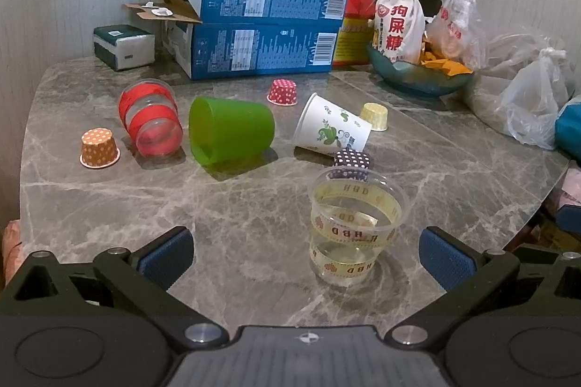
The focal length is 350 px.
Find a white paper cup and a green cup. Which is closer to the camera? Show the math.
White paper cup: at (327, 129), depth ≈ 39.2 cm
Green cup: at (226, 129), depth ≈ 34.2 cm
Compare the depths: 34.2 < 39.2
Closer: green cup
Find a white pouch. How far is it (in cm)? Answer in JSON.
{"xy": [400, 21], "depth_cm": 62.5}
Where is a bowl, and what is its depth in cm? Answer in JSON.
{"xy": [405, 76], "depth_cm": 63.9}
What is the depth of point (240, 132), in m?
0.355
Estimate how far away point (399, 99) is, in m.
0.656
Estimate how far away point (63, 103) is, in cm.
43.8
